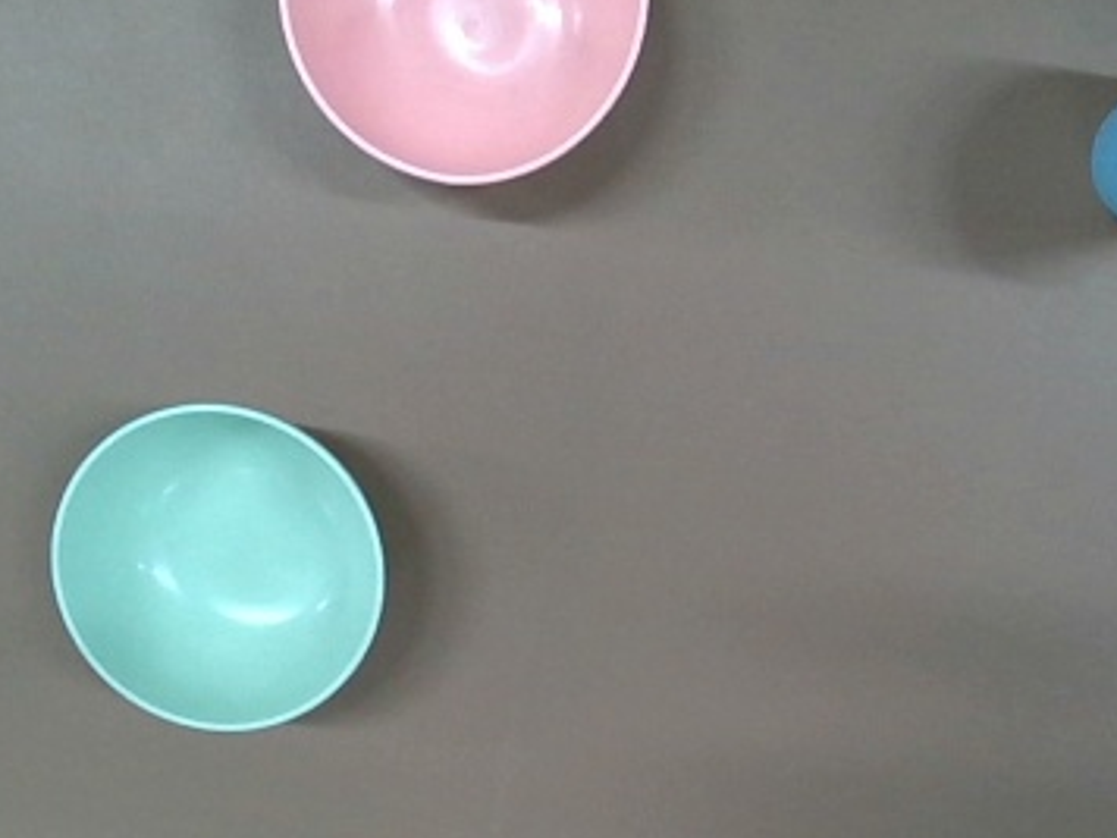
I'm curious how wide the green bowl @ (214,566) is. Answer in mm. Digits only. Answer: 134
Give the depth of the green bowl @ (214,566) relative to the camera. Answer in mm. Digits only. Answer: 535
